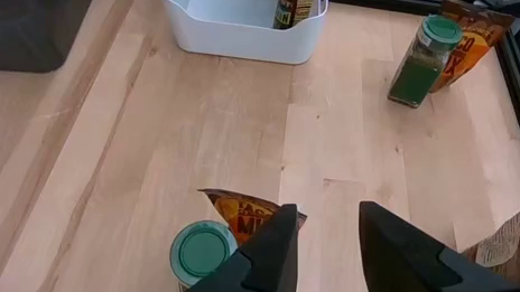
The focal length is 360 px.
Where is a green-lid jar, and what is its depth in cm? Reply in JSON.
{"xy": [205, 255], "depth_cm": 23.7}
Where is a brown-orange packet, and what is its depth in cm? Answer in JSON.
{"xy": [244, 213], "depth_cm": 30.0}
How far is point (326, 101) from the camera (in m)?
0.46
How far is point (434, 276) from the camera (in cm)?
6.4
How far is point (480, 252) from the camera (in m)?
0.32
